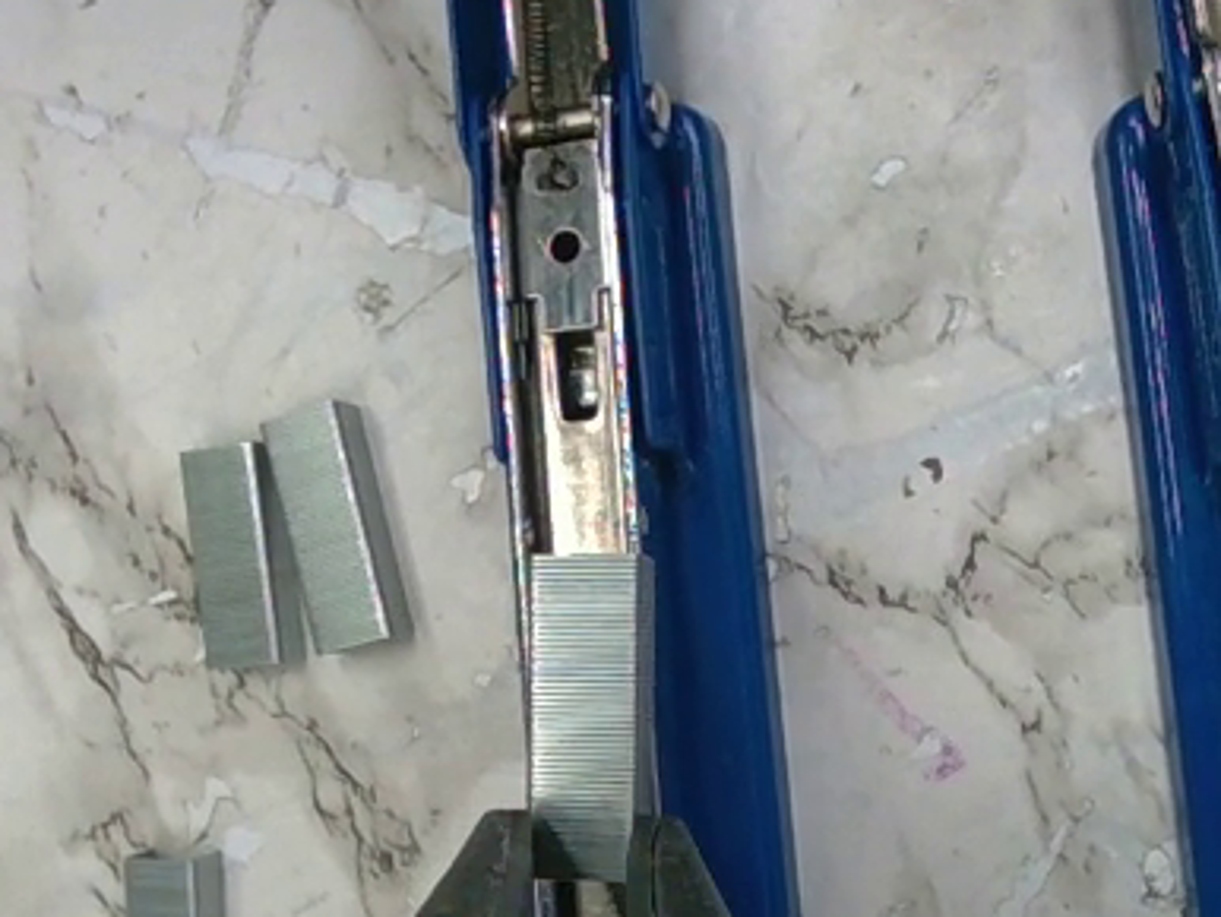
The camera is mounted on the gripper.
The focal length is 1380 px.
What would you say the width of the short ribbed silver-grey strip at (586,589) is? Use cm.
1.3 centimeters
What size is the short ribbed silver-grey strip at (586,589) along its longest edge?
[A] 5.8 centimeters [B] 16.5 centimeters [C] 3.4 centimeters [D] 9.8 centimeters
C
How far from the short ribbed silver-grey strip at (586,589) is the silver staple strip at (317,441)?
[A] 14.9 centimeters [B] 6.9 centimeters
B
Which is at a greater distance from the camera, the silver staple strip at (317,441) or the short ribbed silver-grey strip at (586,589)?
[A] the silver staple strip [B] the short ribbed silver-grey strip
A
